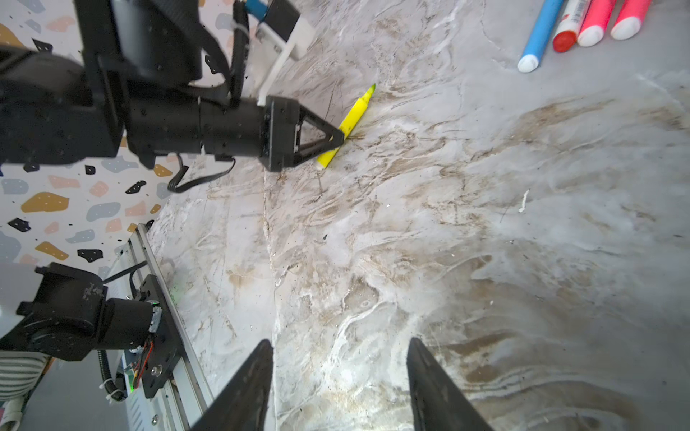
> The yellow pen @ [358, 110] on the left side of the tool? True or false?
false
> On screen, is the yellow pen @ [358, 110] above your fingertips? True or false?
true
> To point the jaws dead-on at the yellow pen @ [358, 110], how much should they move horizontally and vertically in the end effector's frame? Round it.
right 3 centimetres, up 6 centimetres
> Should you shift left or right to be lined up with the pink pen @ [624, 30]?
right
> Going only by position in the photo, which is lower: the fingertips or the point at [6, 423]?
the point at [6, 423]
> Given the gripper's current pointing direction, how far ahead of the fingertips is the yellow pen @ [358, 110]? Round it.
27 centimetres
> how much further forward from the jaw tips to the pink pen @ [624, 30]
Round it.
16 centimetres
